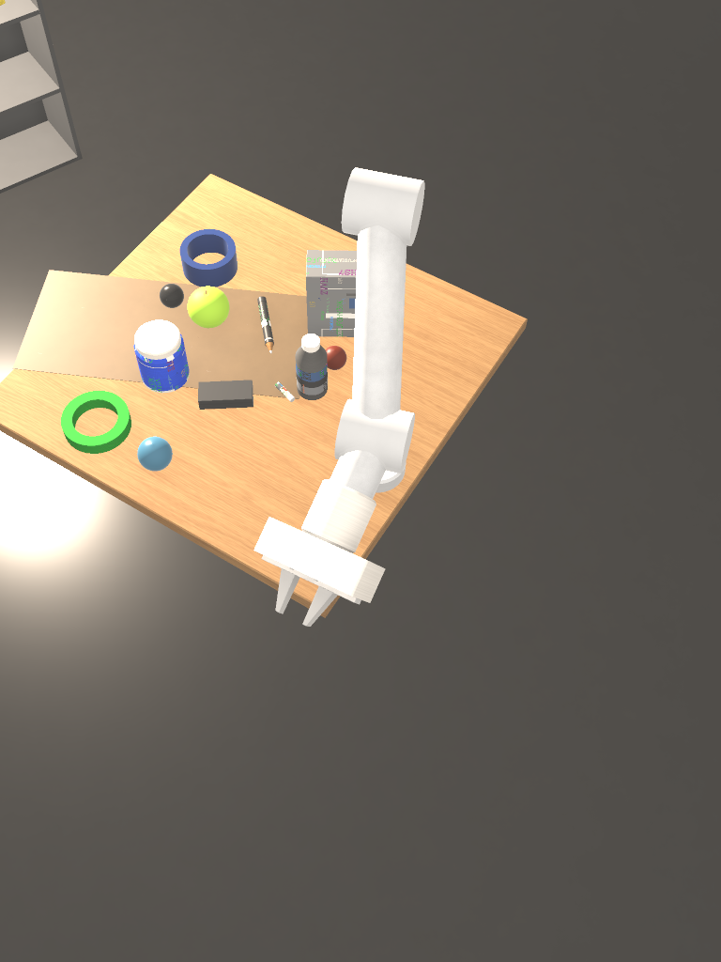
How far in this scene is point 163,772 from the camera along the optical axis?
2.11m

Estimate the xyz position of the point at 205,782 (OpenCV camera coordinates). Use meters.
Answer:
(-0.310, 0.601, 2.102)

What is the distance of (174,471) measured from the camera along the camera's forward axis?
1741mm

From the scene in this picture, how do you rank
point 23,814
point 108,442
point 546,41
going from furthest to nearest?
point 546,41
point 23,814
point 108,442

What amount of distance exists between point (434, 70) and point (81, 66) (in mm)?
1099

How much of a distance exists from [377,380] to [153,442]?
61.7 cm

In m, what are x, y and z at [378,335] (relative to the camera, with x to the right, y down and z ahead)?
(0.021, -0.165, 1.194)

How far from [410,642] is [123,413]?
0.85 m

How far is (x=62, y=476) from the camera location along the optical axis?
97.44 inches

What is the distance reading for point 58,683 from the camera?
220.5 centimetres

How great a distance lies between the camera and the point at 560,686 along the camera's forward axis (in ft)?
7.29

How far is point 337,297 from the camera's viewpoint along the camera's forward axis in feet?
5.93

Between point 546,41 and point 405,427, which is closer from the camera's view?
point 405,427

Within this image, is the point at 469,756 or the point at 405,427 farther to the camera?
the point at 469,756

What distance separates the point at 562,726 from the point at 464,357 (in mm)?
820

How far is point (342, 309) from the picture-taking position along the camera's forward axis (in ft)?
6.02

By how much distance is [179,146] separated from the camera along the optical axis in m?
3.09
